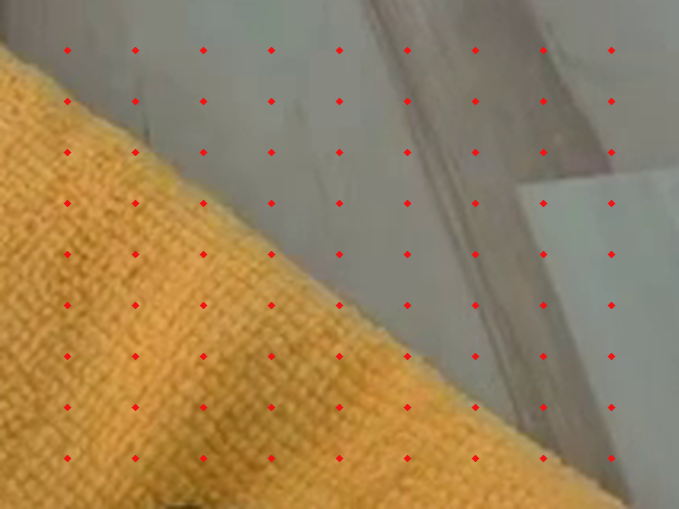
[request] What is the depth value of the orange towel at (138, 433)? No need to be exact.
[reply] ~11 centimetres
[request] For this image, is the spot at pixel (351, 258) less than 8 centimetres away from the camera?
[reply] no
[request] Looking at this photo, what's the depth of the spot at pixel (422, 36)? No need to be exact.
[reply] ~17 centimetres
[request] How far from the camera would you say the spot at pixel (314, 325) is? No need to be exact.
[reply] ~12 centimetres
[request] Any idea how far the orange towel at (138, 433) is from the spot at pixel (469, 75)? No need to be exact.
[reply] ~8 centimetres
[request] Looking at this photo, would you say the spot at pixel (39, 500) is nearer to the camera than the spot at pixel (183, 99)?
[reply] yes
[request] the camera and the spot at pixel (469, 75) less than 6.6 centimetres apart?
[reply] no
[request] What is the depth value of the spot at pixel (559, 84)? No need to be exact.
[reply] ~16 centimetres
